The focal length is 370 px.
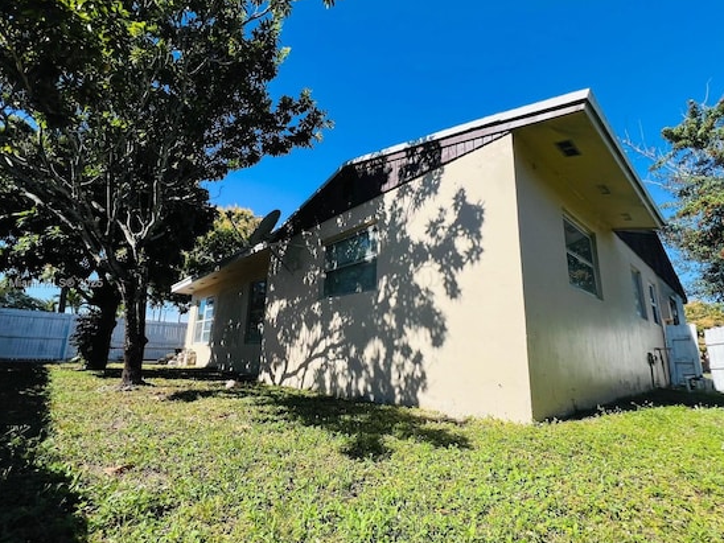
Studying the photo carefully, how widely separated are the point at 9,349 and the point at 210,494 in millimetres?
18168

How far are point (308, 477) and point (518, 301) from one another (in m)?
3.35

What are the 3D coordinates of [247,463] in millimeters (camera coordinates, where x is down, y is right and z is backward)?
(1707, -1016, -3244)

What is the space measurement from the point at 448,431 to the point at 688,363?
12.4 metres

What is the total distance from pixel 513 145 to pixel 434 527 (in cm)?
488

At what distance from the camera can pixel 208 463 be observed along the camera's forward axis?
322 centimetres

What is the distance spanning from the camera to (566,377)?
546 centimetres

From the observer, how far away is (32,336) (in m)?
15.5

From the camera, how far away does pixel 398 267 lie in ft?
21.3

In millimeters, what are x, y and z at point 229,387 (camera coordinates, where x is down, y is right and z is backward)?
(2486, -2826, -7819)

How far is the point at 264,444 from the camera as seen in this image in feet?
12.4

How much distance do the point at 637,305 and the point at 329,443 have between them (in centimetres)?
1016

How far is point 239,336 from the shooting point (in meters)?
12.2

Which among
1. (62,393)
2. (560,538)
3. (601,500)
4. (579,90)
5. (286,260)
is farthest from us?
(286,260)

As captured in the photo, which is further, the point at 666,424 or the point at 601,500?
the point at 666,424

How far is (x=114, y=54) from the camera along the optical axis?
5.82m

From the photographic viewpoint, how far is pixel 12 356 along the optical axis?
14994mm

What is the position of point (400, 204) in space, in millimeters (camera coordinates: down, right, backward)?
(-1190, 694, -6717)

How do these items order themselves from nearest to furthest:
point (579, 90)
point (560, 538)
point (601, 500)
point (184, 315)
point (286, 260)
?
point (560, 538) → point (601, 500) → point (579, 90) → point (286, 260) → point (184, 315)

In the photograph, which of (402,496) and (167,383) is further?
(167,383)

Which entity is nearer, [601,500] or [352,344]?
[601,500]

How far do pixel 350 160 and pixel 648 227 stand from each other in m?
7.02

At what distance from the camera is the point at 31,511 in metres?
2.20
